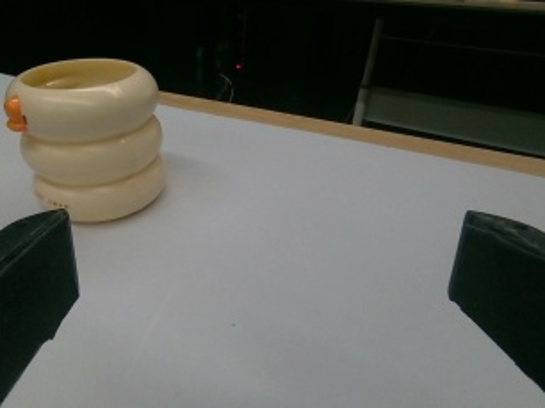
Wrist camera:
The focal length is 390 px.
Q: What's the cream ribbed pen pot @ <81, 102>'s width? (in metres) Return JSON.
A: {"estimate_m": 0.094}
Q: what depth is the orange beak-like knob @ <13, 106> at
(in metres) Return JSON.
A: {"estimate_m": 0.236}
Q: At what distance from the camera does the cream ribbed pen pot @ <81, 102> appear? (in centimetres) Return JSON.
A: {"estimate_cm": 23.2}
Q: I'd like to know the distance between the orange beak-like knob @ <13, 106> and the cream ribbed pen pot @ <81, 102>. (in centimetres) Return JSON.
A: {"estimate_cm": 4.3}
